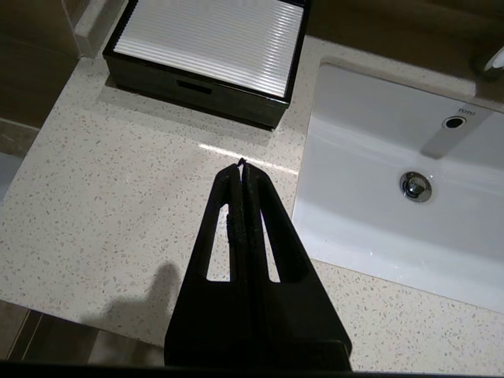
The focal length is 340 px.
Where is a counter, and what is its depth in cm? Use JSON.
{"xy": [128, 200], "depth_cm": 38.2}
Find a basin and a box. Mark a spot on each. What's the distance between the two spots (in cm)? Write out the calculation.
Basin: at (428, 172), depth ≈ 60.1 cm
Box: at (207, 50), depth ≈ 38.6 cm
Offset across the image ≈ 40.5 cm
Depth offset = 60.1 − 38.6 = 21.5 cm
Straight-line distance = √(offset across the image² + depth offset²) = √(40.5² + 21.5²) = 45.9 cm
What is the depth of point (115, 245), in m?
0.363
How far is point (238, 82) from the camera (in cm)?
37.3
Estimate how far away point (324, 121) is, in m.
0.586
